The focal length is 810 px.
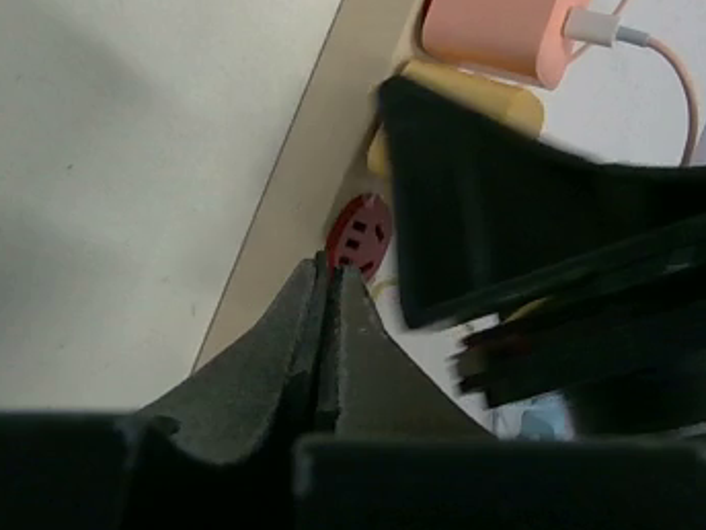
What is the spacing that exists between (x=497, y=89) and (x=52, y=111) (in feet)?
0.421

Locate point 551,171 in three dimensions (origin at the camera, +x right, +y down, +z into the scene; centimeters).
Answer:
(5.2, -2.5, 20.8)

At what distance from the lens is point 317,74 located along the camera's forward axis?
272mm

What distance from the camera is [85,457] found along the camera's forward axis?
3.4cm

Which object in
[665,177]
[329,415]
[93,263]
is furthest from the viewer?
[93,263]

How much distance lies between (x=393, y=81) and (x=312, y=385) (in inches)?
6.45

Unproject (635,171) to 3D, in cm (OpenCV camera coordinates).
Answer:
(6.7, -2.2, 18.9)

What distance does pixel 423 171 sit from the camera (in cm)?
22.5

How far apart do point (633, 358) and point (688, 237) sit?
3.2 centimetres

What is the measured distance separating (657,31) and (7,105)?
0.508 m

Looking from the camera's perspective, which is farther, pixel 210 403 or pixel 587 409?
pixel 587 409

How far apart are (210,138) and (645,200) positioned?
5.12 inches

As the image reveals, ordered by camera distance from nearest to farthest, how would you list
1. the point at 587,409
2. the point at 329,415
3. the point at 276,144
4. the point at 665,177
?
the point at 329,415, the point at 665,177, the point at 587,409, the point at 276,144

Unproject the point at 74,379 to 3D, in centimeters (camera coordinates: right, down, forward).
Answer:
(-8.1, 3.3, 23.9)

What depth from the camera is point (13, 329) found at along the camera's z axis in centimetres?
21.5

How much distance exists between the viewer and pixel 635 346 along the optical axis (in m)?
0.191

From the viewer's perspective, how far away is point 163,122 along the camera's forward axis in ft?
0.753

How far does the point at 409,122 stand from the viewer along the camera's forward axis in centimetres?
23.2

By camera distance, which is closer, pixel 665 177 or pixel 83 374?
pixel 665 177

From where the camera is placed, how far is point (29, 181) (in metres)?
0.202

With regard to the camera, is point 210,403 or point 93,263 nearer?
point 210,403

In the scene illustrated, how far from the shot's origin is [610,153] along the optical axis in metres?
0.582

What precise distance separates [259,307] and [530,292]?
0.106m
